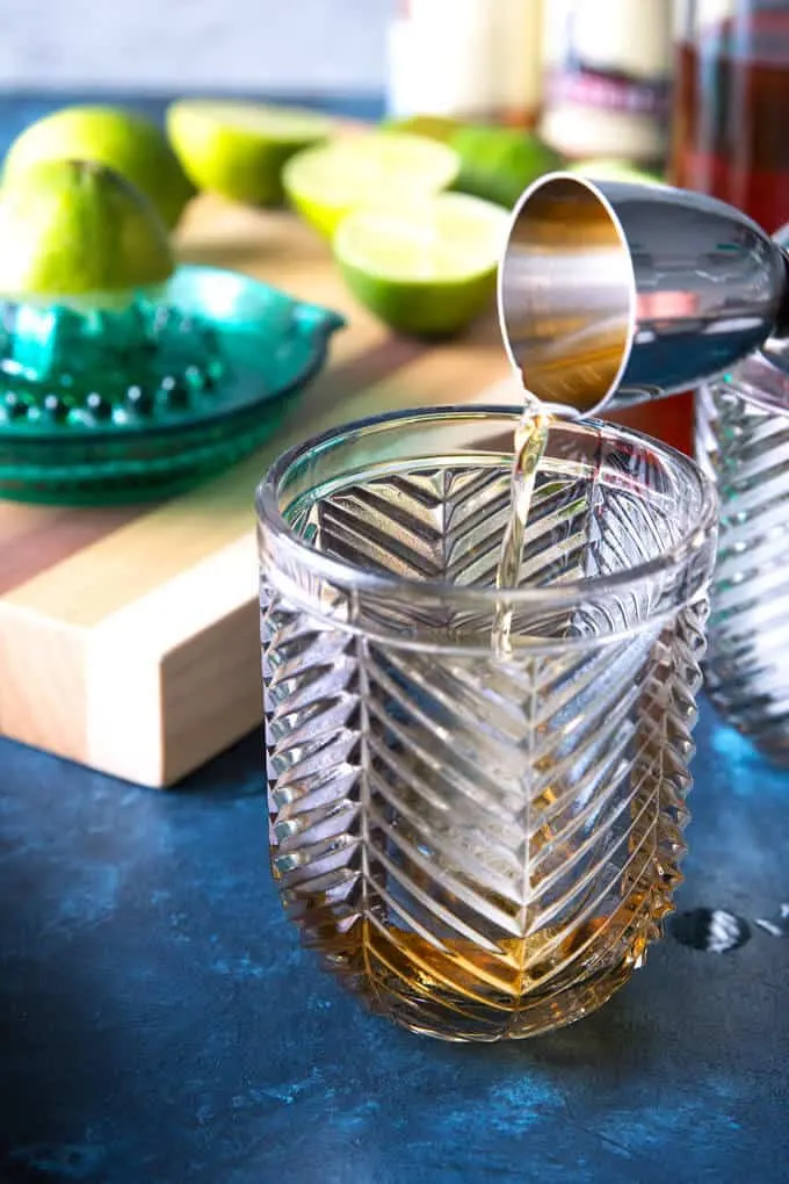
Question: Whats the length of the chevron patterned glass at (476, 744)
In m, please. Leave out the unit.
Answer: 0.111

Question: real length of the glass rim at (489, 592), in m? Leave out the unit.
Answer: 0.077

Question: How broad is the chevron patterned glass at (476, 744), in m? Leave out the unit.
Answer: 0.076

